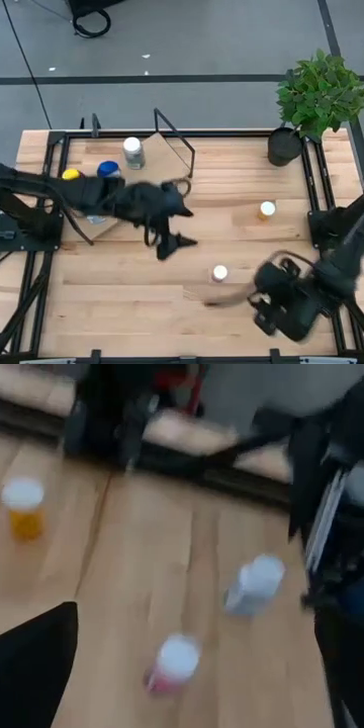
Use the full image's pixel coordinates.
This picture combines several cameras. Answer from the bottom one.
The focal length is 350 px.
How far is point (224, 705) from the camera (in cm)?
39.5
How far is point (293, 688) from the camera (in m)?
0.43
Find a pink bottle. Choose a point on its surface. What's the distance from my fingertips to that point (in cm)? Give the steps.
Where the fingertips would meet: at (203, 621), depth ≈ 11.0 cm
Pink bottle: at (173, 662), depth ≈ 32.5 cm
Ahead = object depth - fingertip depth = 32.5 - 11.0 = 21.5 cm
Right of the fingertips ≈ -0.7 cm
Down from the fingertips ≈ 7.6 cm
Distance = √(ahead² + right² + down²) = √(21.5² + (-0.7)² + 7.6²) = 22.8 cm
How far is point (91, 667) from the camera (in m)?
0.38
